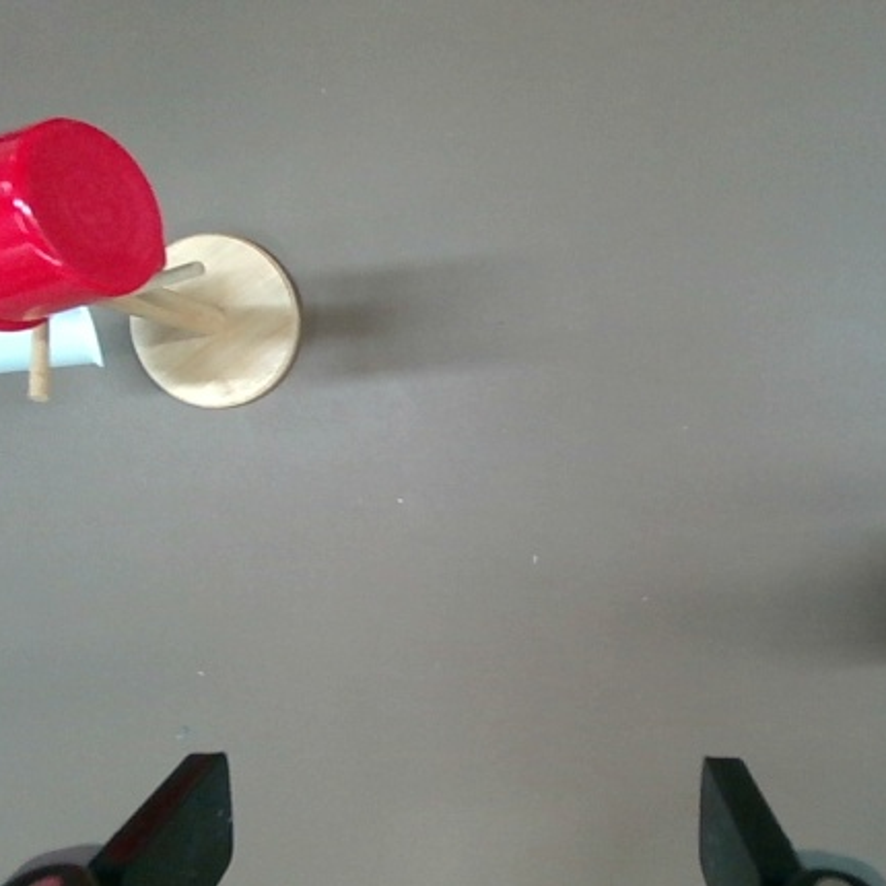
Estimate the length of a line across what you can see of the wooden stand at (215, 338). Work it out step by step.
Physical size ≈ 12.3 cm
Edge pixels: (215, 235), (215, 406)
Size in pixels = 406 - 235 = 171 px
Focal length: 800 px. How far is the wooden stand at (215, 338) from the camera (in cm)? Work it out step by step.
Distance from the camera = focal length × physical size / size in pixels = 800 × 12.3 / 171 = 57.5 cm
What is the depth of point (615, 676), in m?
0.597
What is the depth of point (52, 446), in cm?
60.4
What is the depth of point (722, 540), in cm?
58.2
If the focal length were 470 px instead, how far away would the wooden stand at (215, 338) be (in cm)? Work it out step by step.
Distance from the camera = focal length × physical size / size in pixels = 470 × 12.3 / 171 = 33.8 cm
